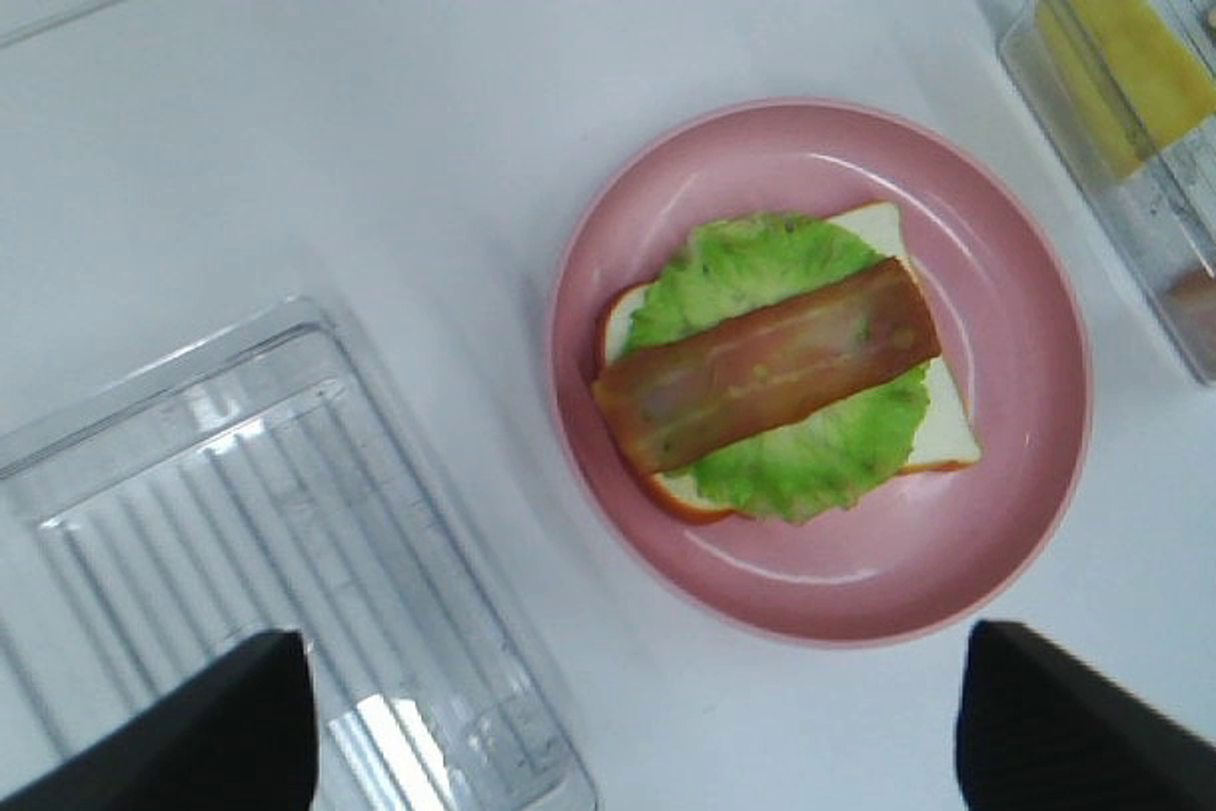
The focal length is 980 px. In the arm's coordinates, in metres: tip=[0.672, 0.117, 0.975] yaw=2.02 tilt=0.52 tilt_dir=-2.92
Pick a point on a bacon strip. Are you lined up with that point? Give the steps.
Bacon strip: at (761, 370)
Going straight down, the gripper lands at: (533, 612)
Error right in the picture ≈ 0.078 m
Error up in the picture ≈ 0.089 m
Picture right, in the arm's axes = (cos(yaw), sin(yaw)) = (cos(2.02), sin(2.02)) = (-0.434, 0.901)
Picture up, in the arm's axes = (-sin(yaw), cos(yaw)) = (-0.901, -0.434)
Move = error right * picture right + error up * picture up = 0.078 * (-0.434, 0.901) + 0.089 * (-0.901, -0.434) = (-0.114, 0.032) m
Target = tip + move = (0.672, 0.117) + (-0.114, 0.032) = (0.558, 0.149) m
Distance to move = sqrt((-0.114)^2 + 0.032^2) = 0.118 m
Lined up (within 0.02 m)? 0.118 >= 0.02, so no
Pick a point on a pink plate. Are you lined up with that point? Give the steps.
Pink plate: at (893, 568)
Going straight down, the gripper lands at: (533, 612)
Error right in the picture ≈ 0.137 m
Error up in the picture ≈ 0.019 m
Picture right, in the arm's axes = (cos(yaw), sin(yaw)) = (cos(2.02), sin(2.02)) = (-0.434, 0.901)
Picture up, in the arm's axes = (-sin(yaw), cos(yaw)) = (-0.901, -0.434)
Move = error right * picture right + error up * picture up = 0.137 * (-0.434, 0.901) + 0.019 * (-0.901, -0.434) = (-0.077, 0.115) m
Target = tip + move = (0.672, 0.117) + (-0.077, 0.115) = (0.595, 0.232) m
Distance to move = sqrt((-0.077)^2 + 0.115^2) = 0.138 m
Lined up (within 0.02 m)? 0.138 >= 0.02, so no
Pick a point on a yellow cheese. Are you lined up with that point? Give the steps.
Yellow cheese: at (1165, 80)
Going straight down, the gripper lands at: (533, 612)
Error right in the picture ≈ 0.215 m
Error up in the picture ≈ 0.192 m
Picture right, in the arm's axes = (cos(yaw), sin(yaw)) = (cos(2.02), sin(2.02)) = (-0.434, 0.901)
Picture up, in the arm's axes = (-sin(yaw), cos(yaw)) = (-0.901, -0.434)
Move = error right * picture right + error up * picture up = 0.215 * (-0.434, 0.901) + 0.192 * (-0.901, -0.434) = (-0.266, 0.110) m
Target = tip + move = (0.672, 0.117) + (-0.266, 0.110) = (0.406, 0.227) m
Distance to move = sqrt((-0.266)^2 + 0.110^2) = 0.288 m
Lined up (within 0.02 m)? 0.288 >= 0.02, so no
